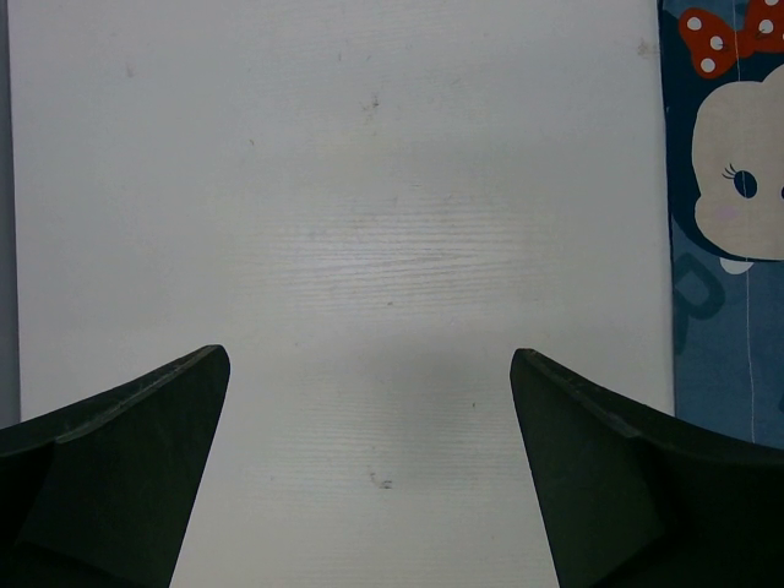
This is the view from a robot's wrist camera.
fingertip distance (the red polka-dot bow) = 0.343 m
